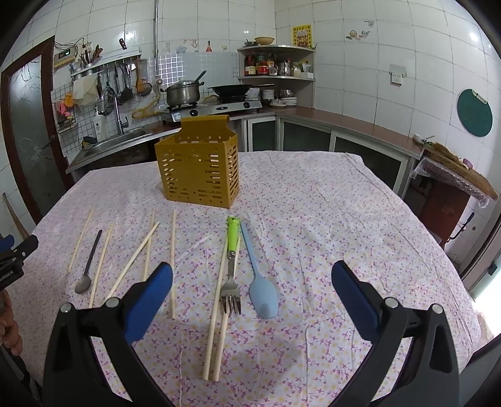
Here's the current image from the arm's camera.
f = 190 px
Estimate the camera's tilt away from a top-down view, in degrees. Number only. 55
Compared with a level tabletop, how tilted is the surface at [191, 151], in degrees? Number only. 89
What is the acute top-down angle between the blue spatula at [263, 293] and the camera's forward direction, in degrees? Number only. 18
